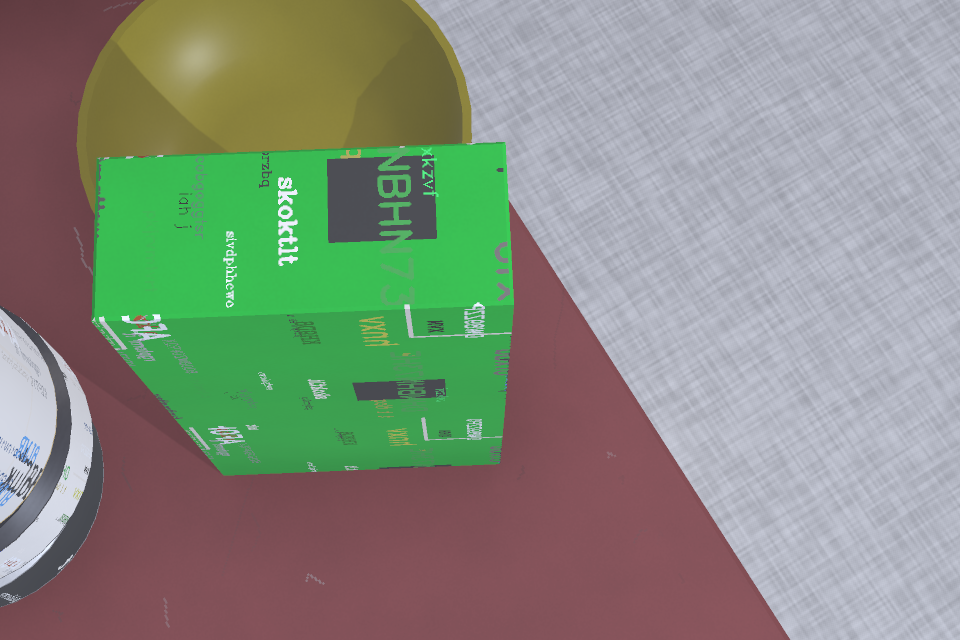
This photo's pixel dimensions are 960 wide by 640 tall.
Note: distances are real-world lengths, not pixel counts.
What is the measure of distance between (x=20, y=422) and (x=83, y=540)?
0.332 feet

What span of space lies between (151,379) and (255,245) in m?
0.06

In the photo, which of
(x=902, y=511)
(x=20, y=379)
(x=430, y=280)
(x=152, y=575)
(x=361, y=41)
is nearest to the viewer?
(x=430, y=280)

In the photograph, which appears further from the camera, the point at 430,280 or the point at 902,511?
the point at 902,511

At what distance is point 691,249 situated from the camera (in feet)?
4.96

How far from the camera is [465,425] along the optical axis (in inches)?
17.24

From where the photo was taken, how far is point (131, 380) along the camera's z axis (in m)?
0.51

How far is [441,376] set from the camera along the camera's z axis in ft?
1.25

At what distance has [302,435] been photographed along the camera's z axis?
441mm

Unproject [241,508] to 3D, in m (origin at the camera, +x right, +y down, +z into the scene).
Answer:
(-0.078, 0.062, 0.493)

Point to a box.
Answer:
(314,301)

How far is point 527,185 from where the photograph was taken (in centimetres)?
153.1

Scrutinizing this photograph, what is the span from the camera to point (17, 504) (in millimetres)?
416

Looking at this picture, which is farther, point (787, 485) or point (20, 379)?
point (787, 485)

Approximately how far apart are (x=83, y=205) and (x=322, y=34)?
4.03 inches

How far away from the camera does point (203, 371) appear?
1.205 feet

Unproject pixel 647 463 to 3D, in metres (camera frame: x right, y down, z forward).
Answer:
(0.055, 0.047, 0.497)

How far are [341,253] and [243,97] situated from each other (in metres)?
0.22
